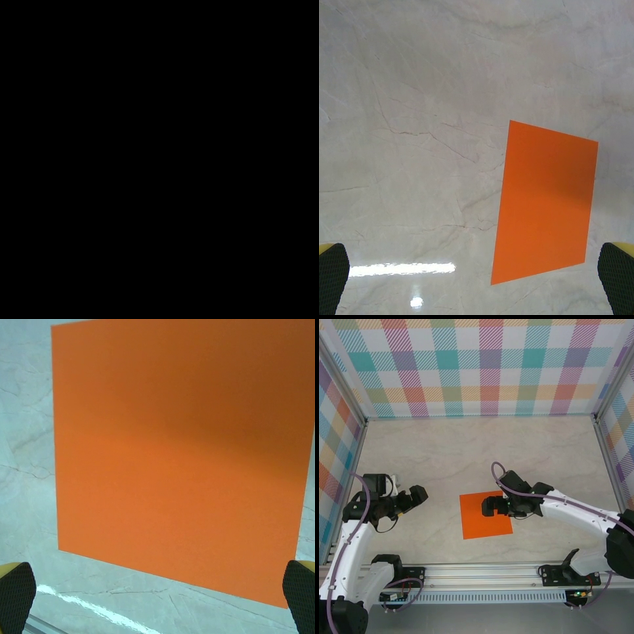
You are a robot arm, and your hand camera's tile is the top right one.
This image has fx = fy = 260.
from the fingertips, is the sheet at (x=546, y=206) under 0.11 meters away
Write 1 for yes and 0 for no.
0
